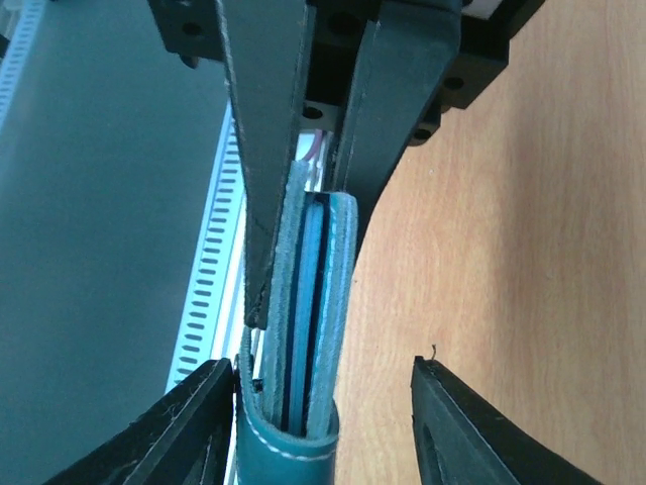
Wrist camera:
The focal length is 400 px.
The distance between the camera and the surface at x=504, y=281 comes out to 13in.
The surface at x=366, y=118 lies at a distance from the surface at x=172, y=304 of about 14in.
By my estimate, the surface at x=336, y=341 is 3in from the camera.
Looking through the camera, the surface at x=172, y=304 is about 16in away.
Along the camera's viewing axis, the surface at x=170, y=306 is 16in out.
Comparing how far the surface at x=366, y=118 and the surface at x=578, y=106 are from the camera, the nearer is the surface at x=366, y=118.
